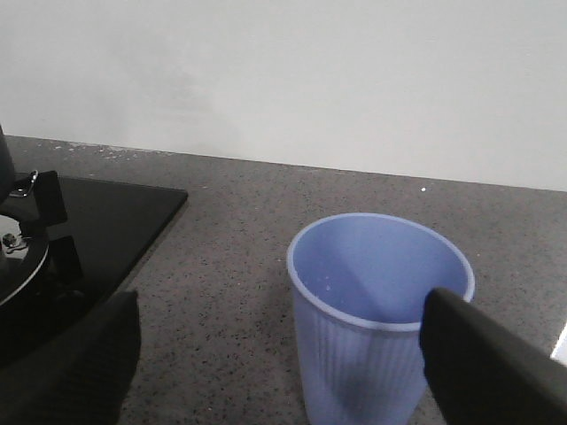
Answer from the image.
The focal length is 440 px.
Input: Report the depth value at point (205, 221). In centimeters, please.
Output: About 41.9 centimeters.
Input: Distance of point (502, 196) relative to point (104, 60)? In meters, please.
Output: About 0.463 meters.
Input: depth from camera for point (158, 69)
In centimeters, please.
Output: About 48.7 centimeters.
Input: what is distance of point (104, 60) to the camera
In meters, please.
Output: About 0.492 meters.
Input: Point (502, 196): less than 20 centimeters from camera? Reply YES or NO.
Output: NO.
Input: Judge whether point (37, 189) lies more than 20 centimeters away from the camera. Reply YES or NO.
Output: YES.
